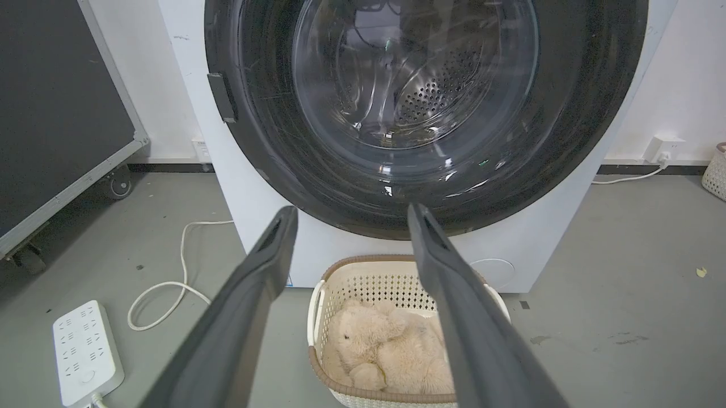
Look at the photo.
The estimated depth of the small dark block at (220, 105) from the camera is 34.2 cm.
The actual distance between the small dark block at (220, 105) and the point at (507, 132) is close to 38.1 cm.
The direct distance between the point at (150, 312) and the point at (633, 22) works out to 96.8 cm.
Going straight from the point at (494, 183) to the point at (257, 149) covers 33.9 cm.
